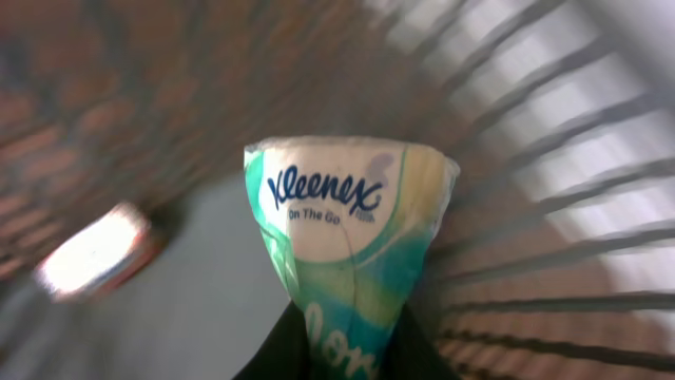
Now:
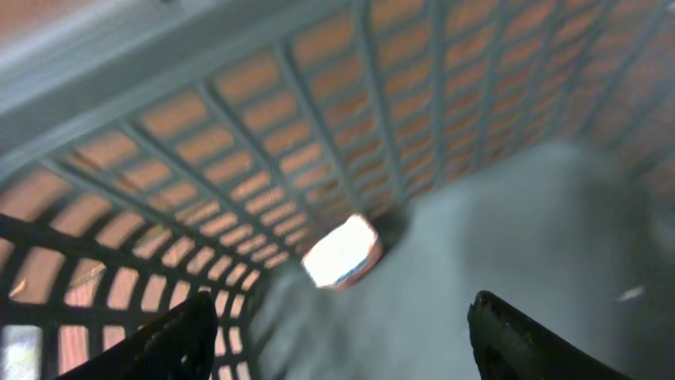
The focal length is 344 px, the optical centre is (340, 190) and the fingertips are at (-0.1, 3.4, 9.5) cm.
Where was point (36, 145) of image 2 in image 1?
out of view
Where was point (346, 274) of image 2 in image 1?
[106, 274]
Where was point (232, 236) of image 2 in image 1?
out of view
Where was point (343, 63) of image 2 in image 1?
[74, 36]
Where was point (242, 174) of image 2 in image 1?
out of view
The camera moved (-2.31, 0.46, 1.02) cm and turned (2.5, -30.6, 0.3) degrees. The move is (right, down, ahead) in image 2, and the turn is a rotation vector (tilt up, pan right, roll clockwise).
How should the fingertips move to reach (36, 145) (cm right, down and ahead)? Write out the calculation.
Same point in image 1: out of view, so can't triangulate
Estimated depth ≈ 13.8 cm
Right of the camera ≈ -12.4 cm
Down from the camera ≈ -1.8 cm
Offset = (right, down, depth) - fingertips = (-12.4, -1.8, 13.8) - (-0.1, 3.4, 9.5) = (-12.3, -5.2, 4.3) cm
Between the fingers? no
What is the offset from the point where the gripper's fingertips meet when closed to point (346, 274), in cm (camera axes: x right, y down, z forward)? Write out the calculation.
Same point in image 1: (106, 274)
Lens distortion: small, but there's too little parallax to triangulate reliably
Estimated depth ≈ 24.6 cm
Right of the camera = (x - centre x) × depth / focal length = (346 - 340) × 24.6 / 344 = 0.4 cm
Down from the camera = (y - centre y) × depth / focal length = (274 - 190) × 24.6 / 344 = 6.0 cm
Offset = (right, down, depth) - fingertips = (0.4, 6.0, 24.6) - (-0.1, 3.4, 9.5) = (0.5, 2.6, 15.1) cm
Between the fingers? no
